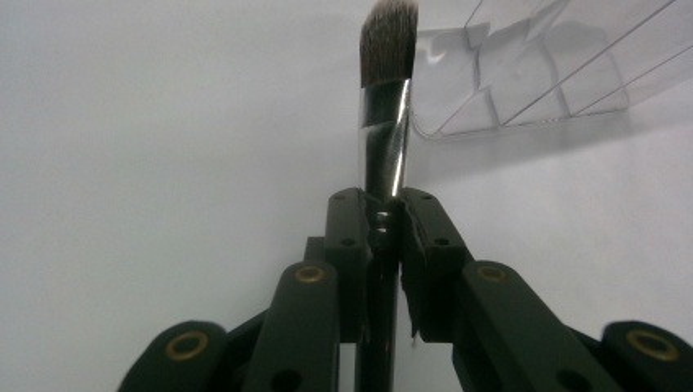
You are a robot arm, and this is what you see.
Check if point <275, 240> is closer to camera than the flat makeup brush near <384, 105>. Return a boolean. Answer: False
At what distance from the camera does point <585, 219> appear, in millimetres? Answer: The camera is 171 millimetres from point <585, 219>.
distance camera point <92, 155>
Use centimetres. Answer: Roughly 14.5 centimetres from the viewpoint.
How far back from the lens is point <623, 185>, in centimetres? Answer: Roughly 18.0 centimetres from the viewpoint.
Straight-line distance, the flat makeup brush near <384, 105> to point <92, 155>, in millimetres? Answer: Roughly 130 millimetres in a straight line.
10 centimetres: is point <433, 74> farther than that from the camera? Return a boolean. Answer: True
